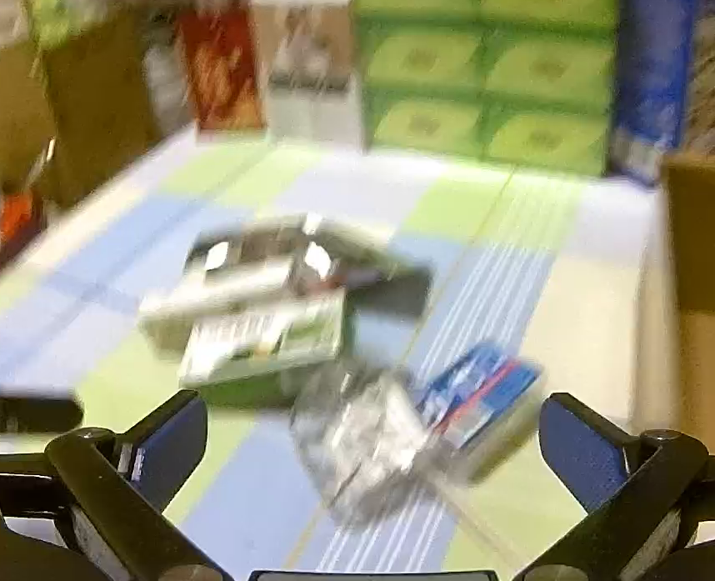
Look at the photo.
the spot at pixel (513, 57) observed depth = 56.4 cm
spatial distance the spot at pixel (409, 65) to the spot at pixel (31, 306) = 44.8 cm
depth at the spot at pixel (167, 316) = 44.3 cm
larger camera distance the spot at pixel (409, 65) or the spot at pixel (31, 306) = the spot at pixel (409, 65)
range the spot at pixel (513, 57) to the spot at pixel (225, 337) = 38.0 cm
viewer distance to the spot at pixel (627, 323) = 44.4 cm
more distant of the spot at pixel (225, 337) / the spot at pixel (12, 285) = the spot at pixel (12, 285)
